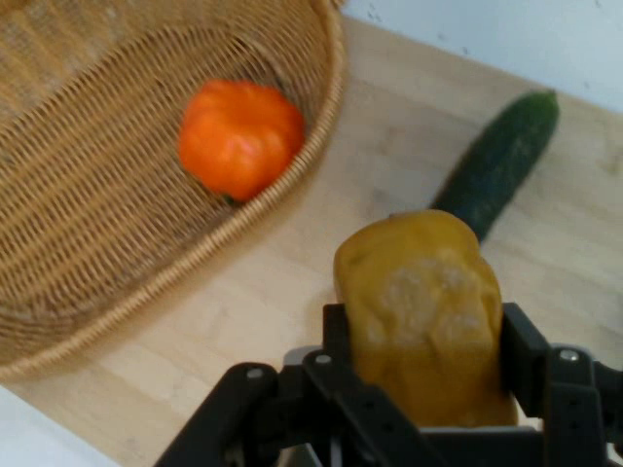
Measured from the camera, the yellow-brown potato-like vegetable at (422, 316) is 16 centimetres away.
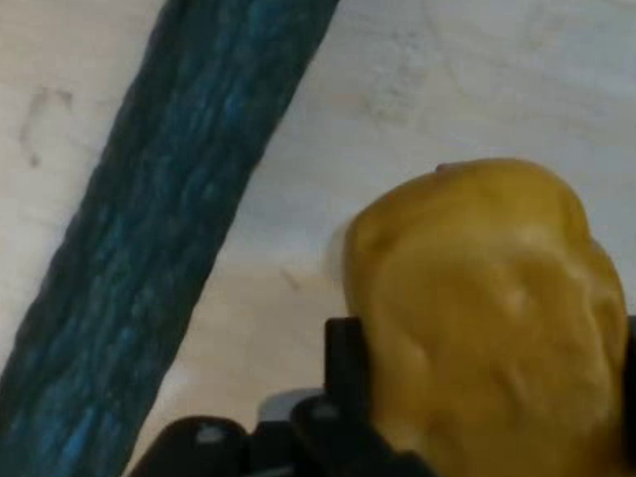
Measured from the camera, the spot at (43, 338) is 23 centimetres away.
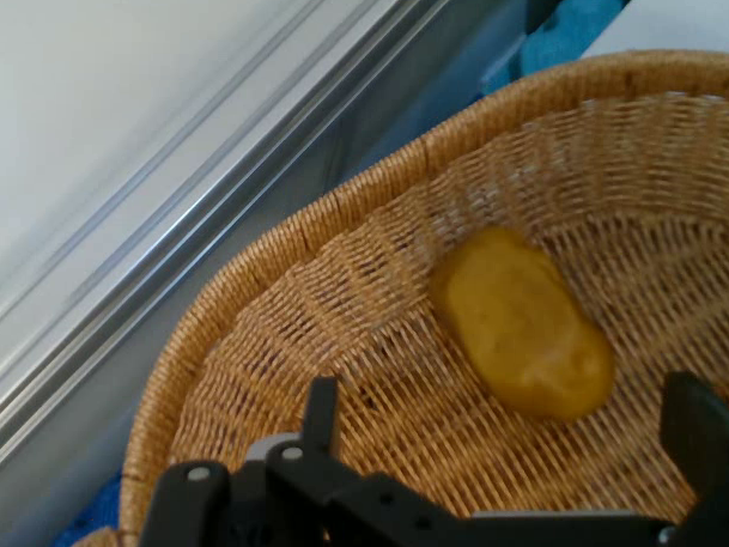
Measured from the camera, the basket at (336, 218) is 32 centimetres away.
